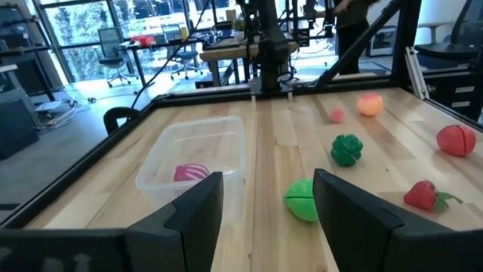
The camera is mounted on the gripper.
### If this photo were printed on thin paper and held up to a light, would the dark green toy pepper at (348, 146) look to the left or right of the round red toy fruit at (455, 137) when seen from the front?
Left

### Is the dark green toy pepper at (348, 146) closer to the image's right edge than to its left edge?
Yes

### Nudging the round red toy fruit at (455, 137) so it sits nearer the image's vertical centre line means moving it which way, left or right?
Left

